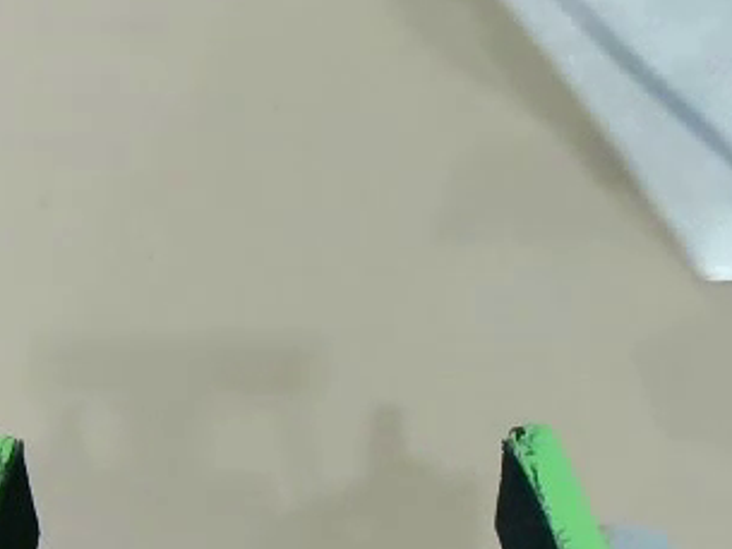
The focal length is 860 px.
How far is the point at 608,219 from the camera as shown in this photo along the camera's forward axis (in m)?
0.272

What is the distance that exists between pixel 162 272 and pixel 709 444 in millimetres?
188

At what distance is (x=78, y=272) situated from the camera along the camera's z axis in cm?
26.9

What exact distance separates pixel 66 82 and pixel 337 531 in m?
0.172

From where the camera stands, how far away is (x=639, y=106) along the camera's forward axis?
0.258 m

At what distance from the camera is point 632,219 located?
272 mm

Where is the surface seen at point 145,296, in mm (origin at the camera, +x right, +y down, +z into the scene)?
(-70, 7, 269)

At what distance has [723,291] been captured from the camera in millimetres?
272

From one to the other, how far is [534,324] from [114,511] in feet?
0.484

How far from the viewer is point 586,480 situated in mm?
269

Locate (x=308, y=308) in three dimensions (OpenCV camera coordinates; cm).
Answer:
(-1.8, 1.1, 27.0)

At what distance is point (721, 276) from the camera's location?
268 mm

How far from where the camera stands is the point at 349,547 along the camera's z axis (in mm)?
267

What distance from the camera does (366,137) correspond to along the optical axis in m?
0.272

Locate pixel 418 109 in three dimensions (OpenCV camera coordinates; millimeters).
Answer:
(17, -53, 272)

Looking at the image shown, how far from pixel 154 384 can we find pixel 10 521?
146mm

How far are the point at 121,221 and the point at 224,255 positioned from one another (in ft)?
0.117

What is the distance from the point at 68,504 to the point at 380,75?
173 mm
